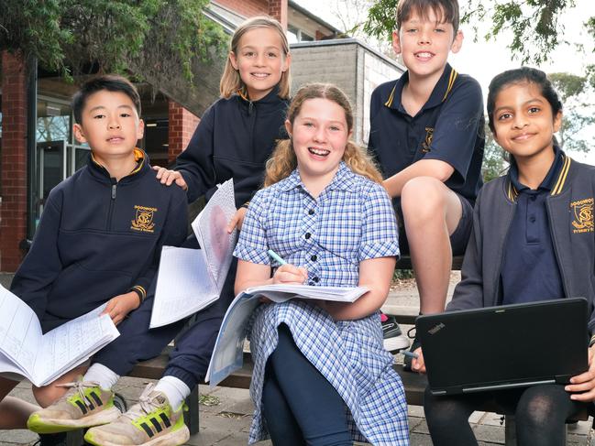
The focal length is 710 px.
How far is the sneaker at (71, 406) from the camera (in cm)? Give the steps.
Edges: (27, 428), (119, 408)
Real size across the view: about 31.3 cm
Size in the image = sqrt((119 - 27)^2 + (428 - 408)^2) = 94 px
Depth = focal length * real size / size in the image = 710 * 31.3 / 94 = 236.4 cm
